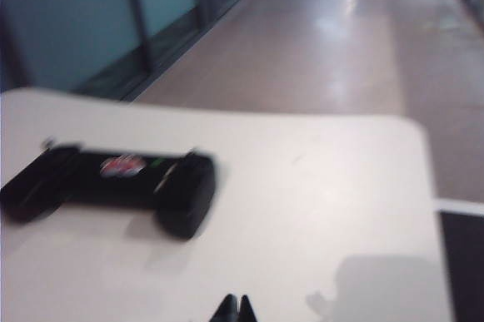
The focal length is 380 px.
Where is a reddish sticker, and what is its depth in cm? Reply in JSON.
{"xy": [127, 165], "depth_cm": 44.4}
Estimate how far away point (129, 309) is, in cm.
32.1
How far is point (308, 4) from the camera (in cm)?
390.9
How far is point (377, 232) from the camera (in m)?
0.379
